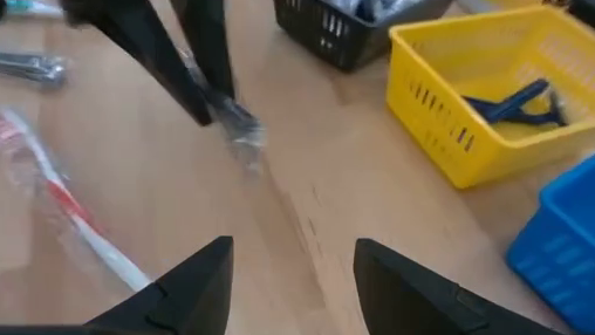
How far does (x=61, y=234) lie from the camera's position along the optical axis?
19.1 centimetres

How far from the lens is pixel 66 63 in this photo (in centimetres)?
27.8

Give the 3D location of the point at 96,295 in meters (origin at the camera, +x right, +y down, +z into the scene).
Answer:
(-0.098, 0.062, 0.174)

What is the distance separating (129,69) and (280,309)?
213mm

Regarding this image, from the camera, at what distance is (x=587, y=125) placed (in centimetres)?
22.1

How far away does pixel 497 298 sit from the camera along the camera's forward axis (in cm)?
20.9

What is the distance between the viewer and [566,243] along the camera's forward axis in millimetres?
180

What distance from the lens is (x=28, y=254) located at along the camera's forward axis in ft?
0.594

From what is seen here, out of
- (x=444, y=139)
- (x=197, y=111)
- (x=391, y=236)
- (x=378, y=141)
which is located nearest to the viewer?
(x=197, y=111)

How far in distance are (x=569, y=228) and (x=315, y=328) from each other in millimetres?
122

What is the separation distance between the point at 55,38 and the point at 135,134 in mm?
132

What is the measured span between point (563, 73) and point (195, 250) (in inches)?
11.84

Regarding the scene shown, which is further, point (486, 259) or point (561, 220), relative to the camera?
point (486, 259)

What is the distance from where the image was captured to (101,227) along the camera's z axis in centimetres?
19.7

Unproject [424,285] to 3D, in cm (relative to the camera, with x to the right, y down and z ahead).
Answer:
(2.5, 2.3, 7.6)

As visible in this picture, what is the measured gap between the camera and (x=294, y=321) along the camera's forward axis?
0.598 feet

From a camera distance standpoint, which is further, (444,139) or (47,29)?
(47,29)

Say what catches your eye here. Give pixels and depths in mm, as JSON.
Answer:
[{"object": "table", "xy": [305, 125], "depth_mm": 272}]
